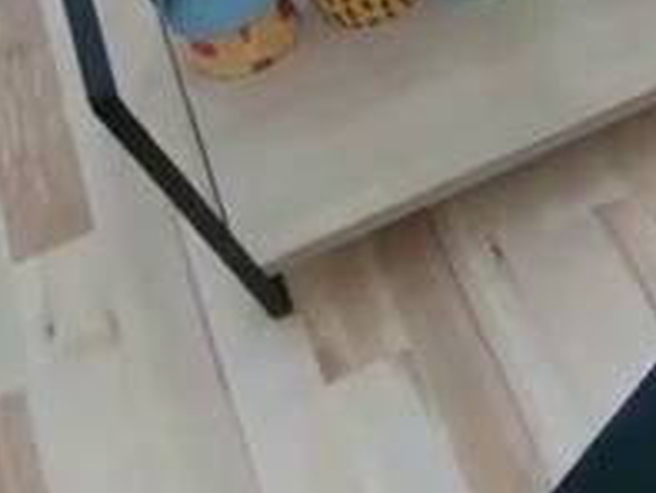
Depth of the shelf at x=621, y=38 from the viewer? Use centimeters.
53.1
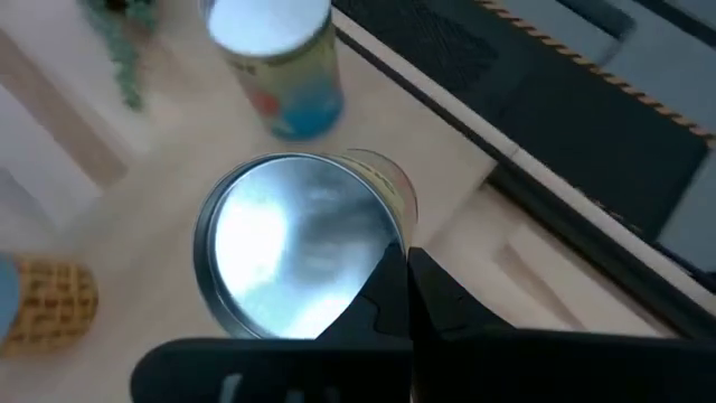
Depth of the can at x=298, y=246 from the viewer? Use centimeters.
13.0
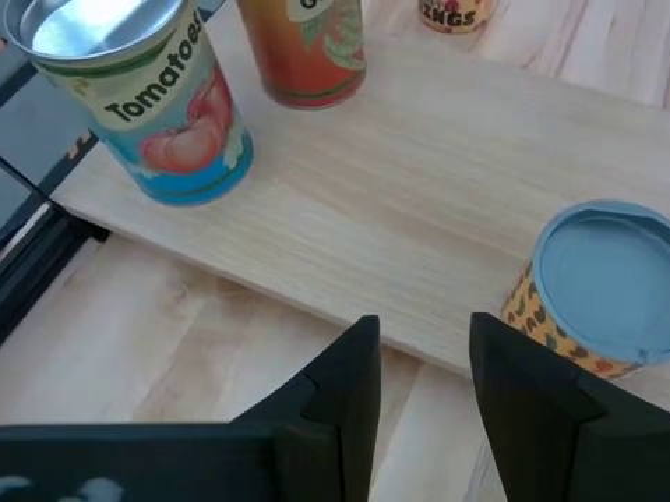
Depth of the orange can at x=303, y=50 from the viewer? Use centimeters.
25.7
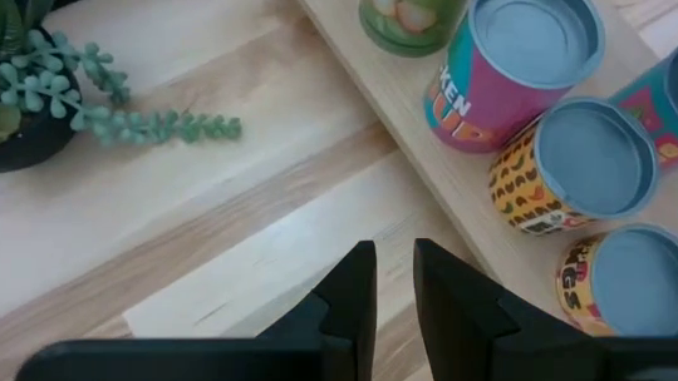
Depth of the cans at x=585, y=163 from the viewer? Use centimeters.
19.7
